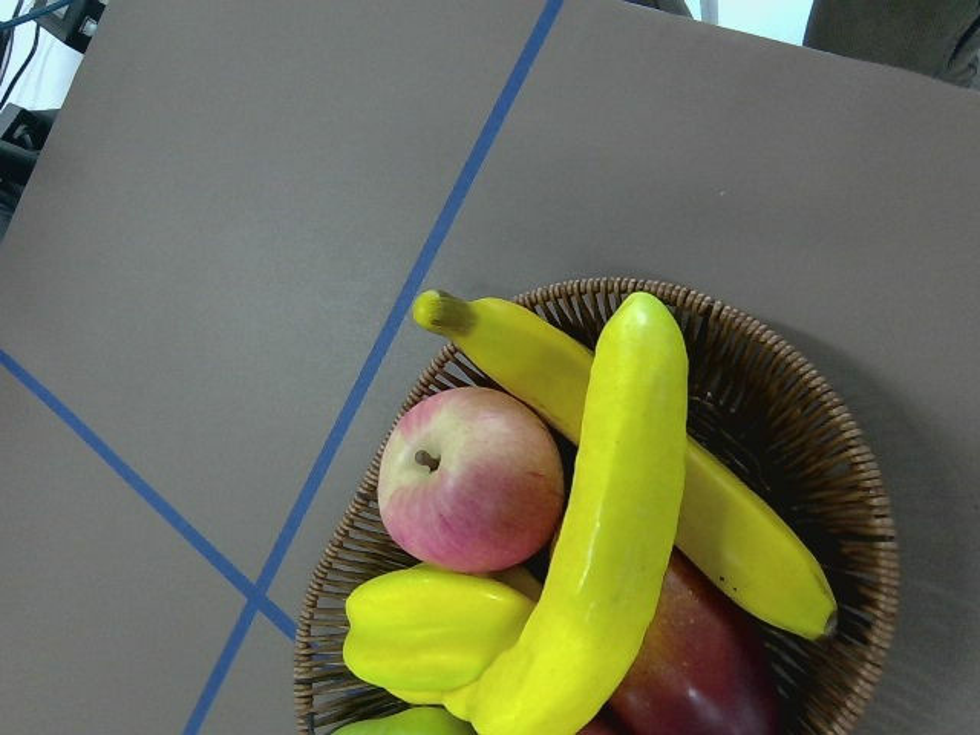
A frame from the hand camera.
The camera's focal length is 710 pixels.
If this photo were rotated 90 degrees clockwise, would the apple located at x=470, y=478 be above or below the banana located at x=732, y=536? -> above
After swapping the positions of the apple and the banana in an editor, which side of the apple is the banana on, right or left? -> left
